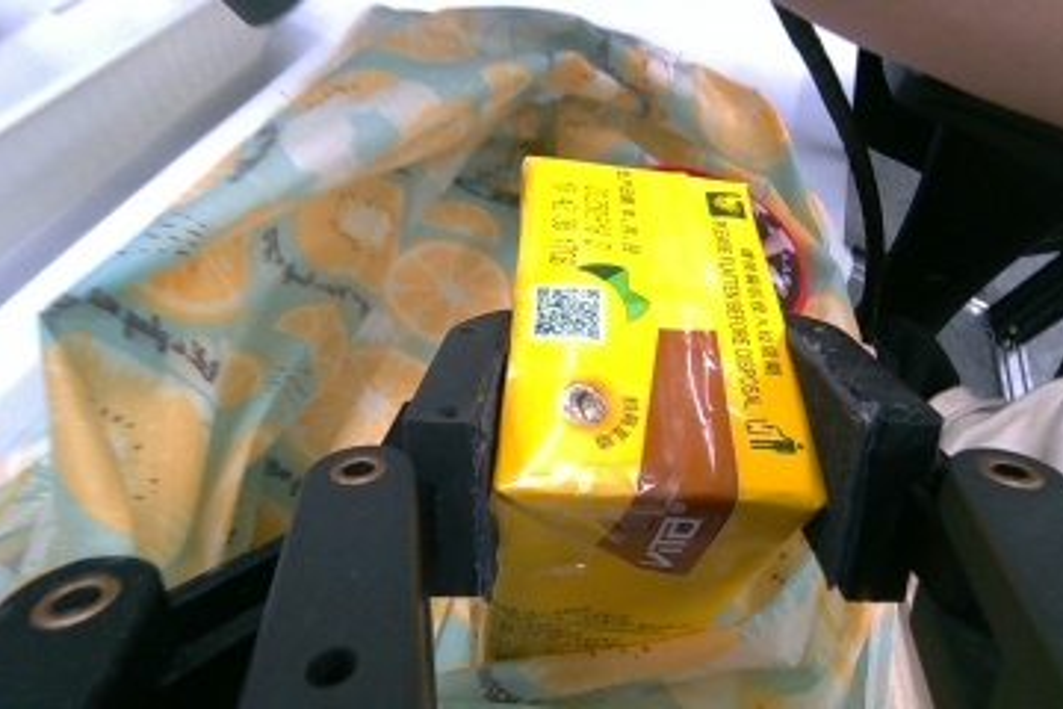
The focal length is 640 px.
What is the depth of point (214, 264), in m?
0.150
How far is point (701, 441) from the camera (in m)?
0.085
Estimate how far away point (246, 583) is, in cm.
7.0
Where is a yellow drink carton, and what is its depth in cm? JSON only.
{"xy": [659, 483], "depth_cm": 8.0}
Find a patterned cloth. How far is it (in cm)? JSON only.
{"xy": [243, 338], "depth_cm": 15.8}
